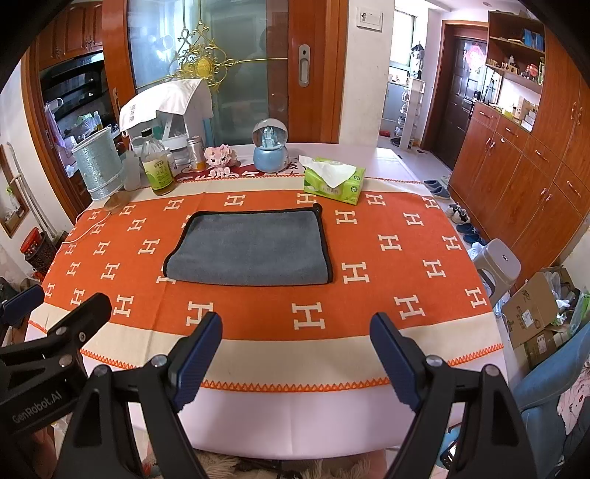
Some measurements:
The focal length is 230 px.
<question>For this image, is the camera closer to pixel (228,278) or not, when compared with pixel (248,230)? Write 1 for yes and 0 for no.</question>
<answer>1</answer>
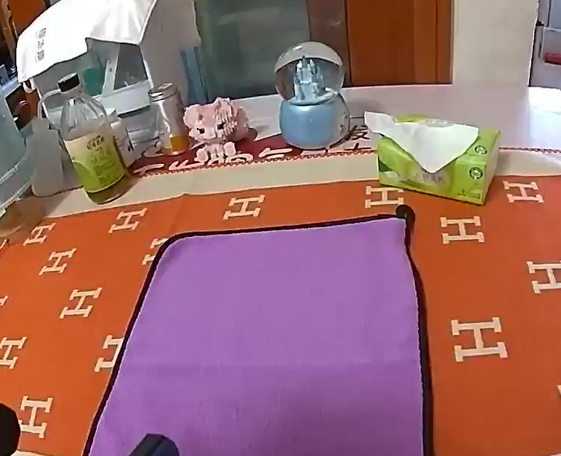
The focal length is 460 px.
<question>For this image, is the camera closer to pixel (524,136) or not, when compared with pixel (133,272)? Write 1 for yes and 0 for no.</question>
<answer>0</answer>
